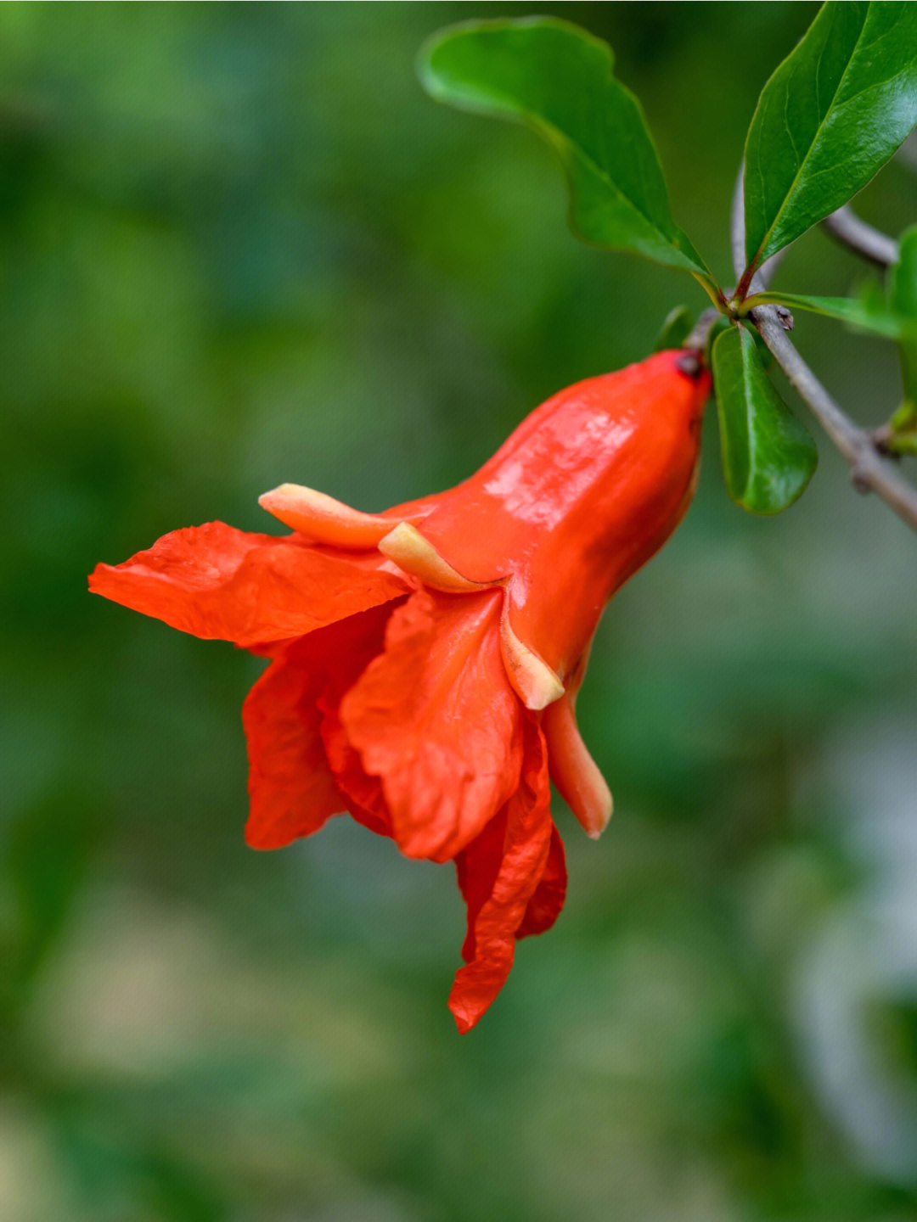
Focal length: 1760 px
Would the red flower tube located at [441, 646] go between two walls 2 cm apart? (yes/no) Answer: no
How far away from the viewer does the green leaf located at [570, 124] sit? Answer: approximately 12.6 cm
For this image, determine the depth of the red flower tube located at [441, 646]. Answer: approximately 14.3 cm
